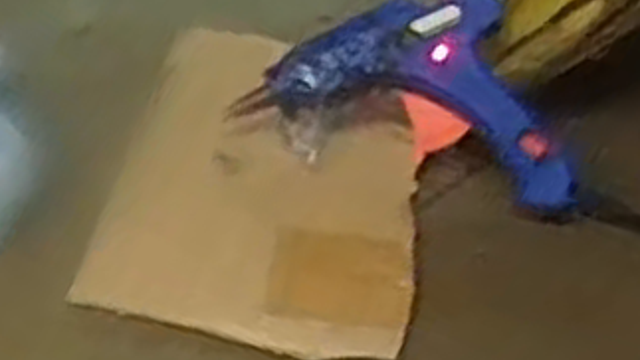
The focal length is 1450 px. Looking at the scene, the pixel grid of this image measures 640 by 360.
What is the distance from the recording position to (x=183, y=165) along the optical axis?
23.58 inches

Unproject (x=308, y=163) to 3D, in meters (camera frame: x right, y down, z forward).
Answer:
(-0.005, -0.007, 0.609)

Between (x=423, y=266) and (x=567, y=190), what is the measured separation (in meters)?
0.067

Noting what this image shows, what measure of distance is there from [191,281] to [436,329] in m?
0.098

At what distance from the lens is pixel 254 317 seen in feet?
1.827

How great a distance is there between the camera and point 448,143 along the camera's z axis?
1.976ft

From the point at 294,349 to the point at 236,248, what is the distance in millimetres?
51

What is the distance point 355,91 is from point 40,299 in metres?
0.156

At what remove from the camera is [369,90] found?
60.3cm

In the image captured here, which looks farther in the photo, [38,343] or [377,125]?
[377,125]

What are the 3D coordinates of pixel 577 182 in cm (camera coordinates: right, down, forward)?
(10.4, 0.1, 58.7)

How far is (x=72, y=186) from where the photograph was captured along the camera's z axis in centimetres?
58.0

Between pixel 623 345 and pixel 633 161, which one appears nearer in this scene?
pixel 623 345

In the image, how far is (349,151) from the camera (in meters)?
0.614

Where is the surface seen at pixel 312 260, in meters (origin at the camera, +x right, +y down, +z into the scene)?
(-0.003, 0.032, 0.579)

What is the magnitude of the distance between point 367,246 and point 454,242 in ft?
0.117

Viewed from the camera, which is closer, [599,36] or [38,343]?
[38,343]

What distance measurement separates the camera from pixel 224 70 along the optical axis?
24.81 inches

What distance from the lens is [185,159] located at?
60.1 centimetres

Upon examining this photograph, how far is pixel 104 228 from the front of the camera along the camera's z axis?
0.570 metres

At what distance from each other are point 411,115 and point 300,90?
0.047m
